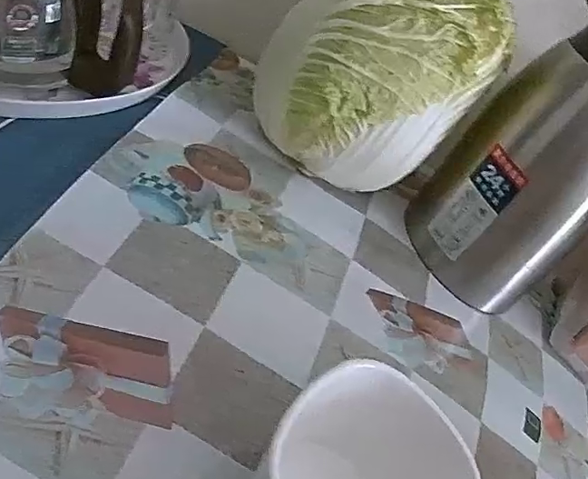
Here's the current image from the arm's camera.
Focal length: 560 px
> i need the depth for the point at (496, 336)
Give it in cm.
43.9 centimeters
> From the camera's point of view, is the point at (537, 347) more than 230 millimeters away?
yes
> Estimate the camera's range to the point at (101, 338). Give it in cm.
26.9 centimeters
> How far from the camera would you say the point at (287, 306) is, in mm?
344 millimeters
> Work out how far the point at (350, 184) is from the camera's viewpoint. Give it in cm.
43.4 centimeters
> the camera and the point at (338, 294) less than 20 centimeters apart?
no
